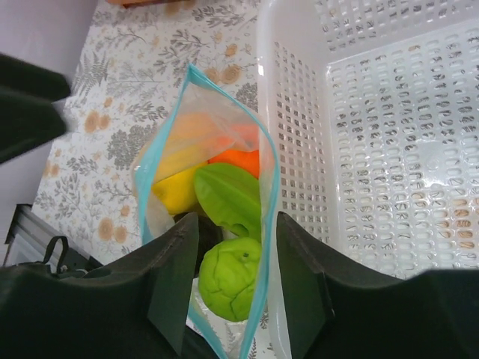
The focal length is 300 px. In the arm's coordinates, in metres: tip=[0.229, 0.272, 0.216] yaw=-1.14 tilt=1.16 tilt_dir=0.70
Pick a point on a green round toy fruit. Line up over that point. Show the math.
Green round toy fruit: pixel (228, 269)
Where the gripper would land: (329, 233)
Offset right in the image ≈ -0.055 m
Offset up in the image ≈ -0.031 m
Image right, in the arm's axes = (cos(yaw), sin(yaw)) = (cos(-1.14), sin(-1.14)) = (0.418, -0.909)
Image up, in the arm's axes = (-sin(yaw), cos(yaw)) = (0.909, 0.418)
Move = offset right × image right + offset up × image up = -0.055 × (0.418, -0.909) + (-0.031) × (0.909, 0.418) = (-0.051, 0.037) m
Goal = tip + move = (0.229, 0.272) + (-0.051, 0.037) = (0.178, 0.309) m
Length of the move = √((-0.051)² + 0.037²) = 0.063 m
Lined up before moving (within 0.02 m)? 0.063 ≥ 0.02, so no
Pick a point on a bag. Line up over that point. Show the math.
Bag: pixel (193, 134)
Where the gripper would land: (329, 233)
Offset right in the image ≈ -0.086 m
Offset up in the image ≈ 0.085 m
Image right, in the arm's axes = (cos(yaw), sin(yaw)) = (cos(-1.14), sin(-1.14)) = (0.418, -0.909)
Image up, in the arm's axes = (-sin(yaw), cos(yaw)) = (0.909, 0.418)
Move = offset right × image right + offset up × image up = -0.086 × (0.418, -0.909) + 0.085 × (0.909, 0.418) = (0.041, 0.114) m
Goal = tip + move = (0.229, 0.272) + (0.041, 0.114) = (0.270, 0.386) m
Length of the move = √(0.041² + 0.114²) = 0.121 m
Lined up before moving (within 0.02 m)? 0.121 ≥ 0.02, so no
